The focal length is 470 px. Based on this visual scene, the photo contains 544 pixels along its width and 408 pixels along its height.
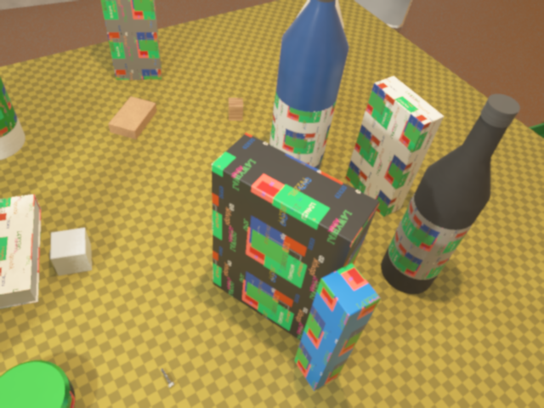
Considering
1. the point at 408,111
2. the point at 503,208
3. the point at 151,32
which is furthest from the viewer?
the point at 151,32

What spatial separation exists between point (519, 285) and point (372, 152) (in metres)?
0.284

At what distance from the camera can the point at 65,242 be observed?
2.009 feet

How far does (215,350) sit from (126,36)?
0.568m

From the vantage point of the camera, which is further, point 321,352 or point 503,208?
point 503,208

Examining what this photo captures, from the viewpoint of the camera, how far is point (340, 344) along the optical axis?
1.533 feet

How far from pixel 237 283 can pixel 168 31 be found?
0.658 metres

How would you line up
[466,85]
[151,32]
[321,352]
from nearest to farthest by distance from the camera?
[321,352] → [151,32] → [466,85]

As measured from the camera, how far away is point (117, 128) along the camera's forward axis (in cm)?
79.5

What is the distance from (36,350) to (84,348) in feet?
0.178

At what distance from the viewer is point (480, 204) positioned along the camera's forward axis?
0.517 m

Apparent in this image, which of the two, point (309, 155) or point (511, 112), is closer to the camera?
point (511, 112)

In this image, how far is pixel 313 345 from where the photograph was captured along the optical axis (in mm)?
510

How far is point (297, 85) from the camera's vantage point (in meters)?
0.619

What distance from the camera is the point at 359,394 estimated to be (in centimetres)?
56.3

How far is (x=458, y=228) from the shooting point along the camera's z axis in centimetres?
54.1

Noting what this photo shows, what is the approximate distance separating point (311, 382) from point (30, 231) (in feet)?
1.349

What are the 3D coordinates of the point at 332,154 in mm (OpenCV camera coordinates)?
(105, -86, 823)

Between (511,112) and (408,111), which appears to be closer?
(511,112)

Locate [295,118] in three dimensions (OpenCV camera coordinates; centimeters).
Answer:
(3.2, -11.9, 66.0)

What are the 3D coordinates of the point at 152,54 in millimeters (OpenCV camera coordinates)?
(-219, -273, 870)

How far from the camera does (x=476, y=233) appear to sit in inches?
29.08

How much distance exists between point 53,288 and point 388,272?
0.446m
